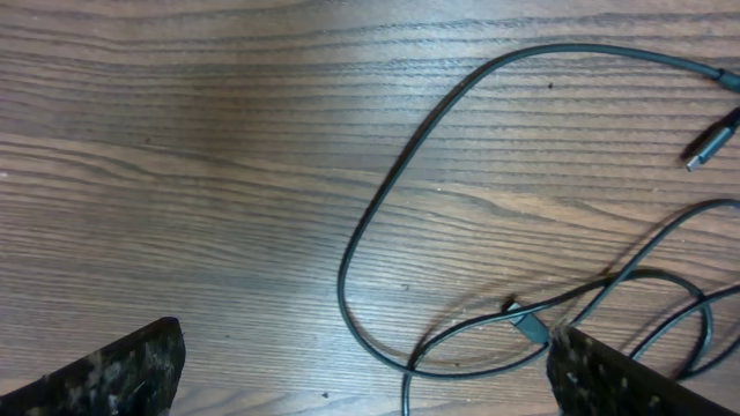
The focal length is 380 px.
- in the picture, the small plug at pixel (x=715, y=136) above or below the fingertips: above
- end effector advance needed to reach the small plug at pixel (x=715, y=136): 14.1 centimetres
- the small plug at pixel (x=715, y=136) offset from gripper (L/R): 19.9 centimetres right
